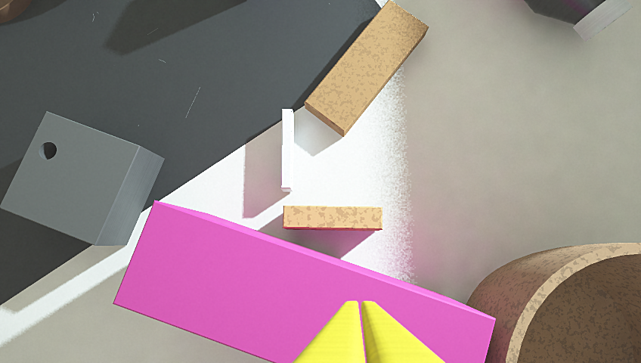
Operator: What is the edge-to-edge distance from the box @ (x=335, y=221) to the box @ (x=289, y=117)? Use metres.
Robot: 0.012
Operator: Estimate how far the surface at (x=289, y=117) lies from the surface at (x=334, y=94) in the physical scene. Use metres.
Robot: 0.035
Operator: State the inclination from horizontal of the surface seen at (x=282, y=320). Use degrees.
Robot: 0
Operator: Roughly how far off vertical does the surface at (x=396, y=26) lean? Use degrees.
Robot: 90
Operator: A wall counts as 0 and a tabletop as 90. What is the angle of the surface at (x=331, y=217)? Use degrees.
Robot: 90
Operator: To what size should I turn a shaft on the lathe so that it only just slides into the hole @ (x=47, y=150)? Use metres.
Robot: 0.011
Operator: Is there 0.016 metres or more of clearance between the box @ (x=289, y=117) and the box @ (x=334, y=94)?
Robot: no
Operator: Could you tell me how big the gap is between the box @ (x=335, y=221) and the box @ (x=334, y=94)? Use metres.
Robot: 0.051
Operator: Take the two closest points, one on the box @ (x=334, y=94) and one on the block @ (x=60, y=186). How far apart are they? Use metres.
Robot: 0.105
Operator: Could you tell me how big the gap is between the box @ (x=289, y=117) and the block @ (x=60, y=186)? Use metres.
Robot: 0.084
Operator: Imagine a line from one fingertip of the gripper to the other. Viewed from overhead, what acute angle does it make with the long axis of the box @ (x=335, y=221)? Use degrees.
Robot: 0
